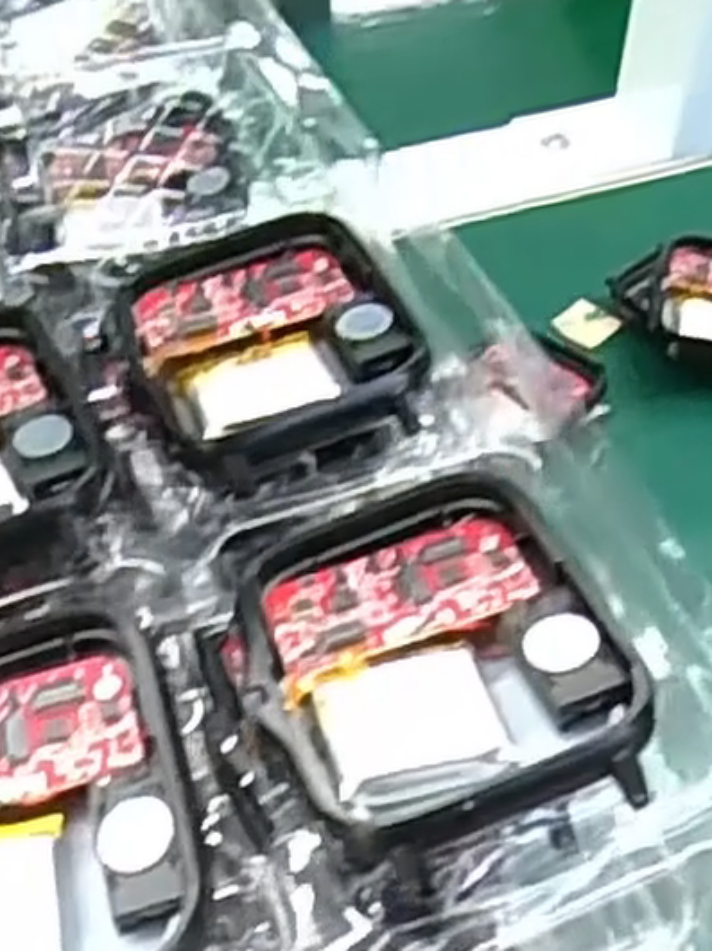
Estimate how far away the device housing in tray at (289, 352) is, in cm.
17.3
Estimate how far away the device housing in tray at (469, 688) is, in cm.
13.8
